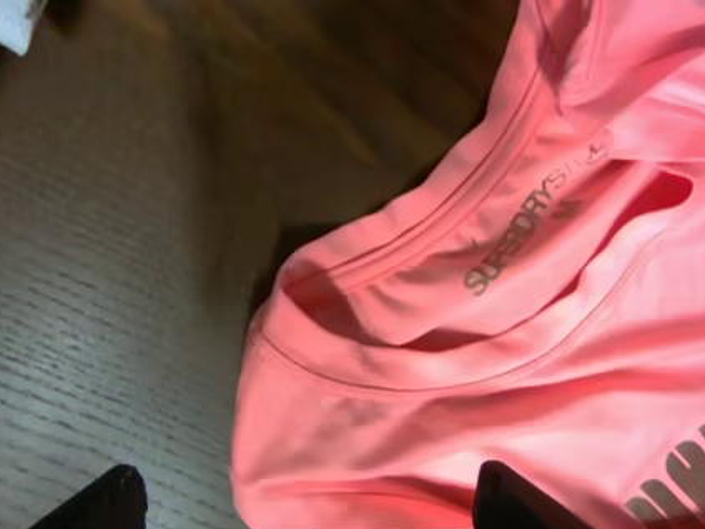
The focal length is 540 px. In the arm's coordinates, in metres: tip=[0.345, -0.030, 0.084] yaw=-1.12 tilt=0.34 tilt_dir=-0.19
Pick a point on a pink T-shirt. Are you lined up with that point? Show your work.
Pink T-shirt: pixel (557, 321)
Going straight down, the gripper lands at: (239, 347)
Gap right in the picture: about 0.118 m
Gap up in the picture: about 0.006 m
Picture right, in the arm's axes = (cos(yaw), sin(yaw)) = (cos(-1.12), sin(-1.12)) = (0.436, -0.900)
Picture up, in the arm's axes = (-sin(yaw), cos(yaw)) = (0.900, 0.436)
Move = gap right * picture right + gap up * picture up = 0.118 * (0.436, -0.900) + 0.006 * (0.900, 0.436) = (0.057, -0.104) m
New position = tip + move = (0.345, -0.030) + (0.057, -0.104) = (0.402, -0.134) m
Length of the move = sqrt(0.057^2 + (-0.104)^2) = 0.119 m
Lined up (within 0.02 m)? 0.119 >= 0.02, so no
